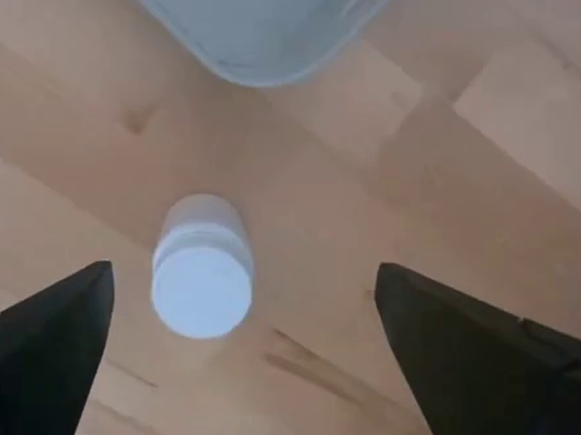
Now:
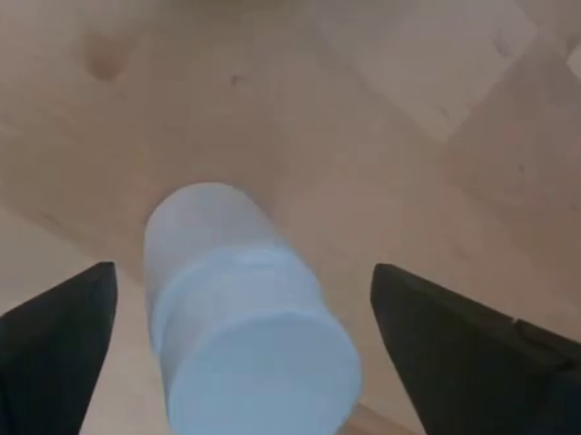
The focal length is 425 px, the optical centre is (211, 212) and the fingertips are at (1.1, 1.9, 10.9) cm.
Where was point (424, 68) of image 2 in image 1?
[344, 119]
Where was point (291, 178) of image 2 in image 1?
[260, 191]
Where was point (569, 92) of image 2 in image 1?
[458, 128]
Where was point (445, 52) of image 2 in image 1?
[357, 108]
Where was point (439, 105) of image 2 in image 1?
[358, 141]
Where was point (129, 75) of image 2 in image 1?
[150, 128]
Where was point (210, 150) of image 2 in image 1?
[205, 173]
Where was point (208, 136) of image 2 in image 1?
[203, 165]
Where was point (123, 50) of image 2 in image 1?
[148, 114]
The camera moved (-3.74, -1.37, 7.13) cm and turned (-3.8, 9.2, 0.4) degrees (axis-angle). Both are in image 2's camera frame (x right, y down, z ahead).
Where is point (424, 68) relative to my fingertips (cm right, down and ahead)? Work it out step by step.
Same point in image 1: (344, 119)
Lens distortion: small
Corrected for the turn = (344, 119) rotated by (3.8, -9.2, -0.4) degrees = (273, 92)
Parallax in x = 273 − 424 = -151 px
Pixels from centre = 273 − 211 = 62 px
Depth = (focal length × move right − pixels from centre × move ahead) / parallax = (425 × (-3.74) − 62 × 7.13) / (-151) = (-1589.5 − 442.06) / (-151) = -2031.56 / (-151) = 13.5 cm
Right of the camera = (x − centre x) × depth / focal length = (424 − 211) × 13.5 / 425 = 6.8 cm
Down from the camera = (y − centre y) × depth / focal length = (68 − 212) × 13.5 / 425 = -4.6 cm
From the fingertips = (right, down, depth) − fingertips = (6.8, -4.6, 13.5) − (1.1, 1.9, 10.9) = (5.7, -6.5, 2.6) cm
Between the fingers? no
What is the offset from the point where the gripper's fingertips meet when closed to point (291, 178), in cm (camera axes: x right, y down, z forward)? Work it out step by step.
Same point in image 1: (260, 191)
Lens distortion: small
Corrected for the turn = (260, 191) rotated by (3.8, -9.2, -0.4) degrees = (191, 163)
Parallax in x = 191 − 291 = -100 px
Pixels from centre = 191 − 211 = -20 px
Depth = (focal length × move right − pixels from centre × move ahead) / parallax = (425 × (-3.74) − (-20) × 7.13) / (-100) = (-1589.5 − (-142.6)) / (-100) = -1446.9 / (-100) = 14.5 cm
Right of the camera = (x − centre x) × depth / focal length = (291 − 211) × 14.5 / 425 = 2.7 cm
Down from the camera = (y − centre y) × depth / focal length = (178 − 212) × 14.5 / 425 = -1.2 cm
From the fingertips = (right, down, depth) − fingertips = (2.7, -1.2, 14.5) − (1.1, 1.9, 10.9) = (1.6, -3.1, 3.6) cm
Between the fingers? no
